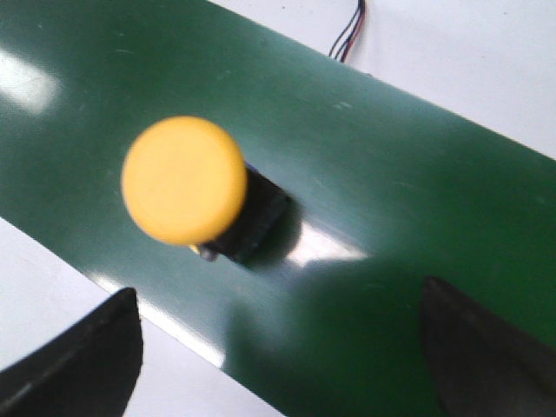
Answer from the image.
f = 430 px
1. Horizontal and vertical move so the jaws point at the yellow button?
left: 30 mm, up: 34 mm
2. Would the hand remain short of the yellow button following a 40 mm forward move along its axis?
no
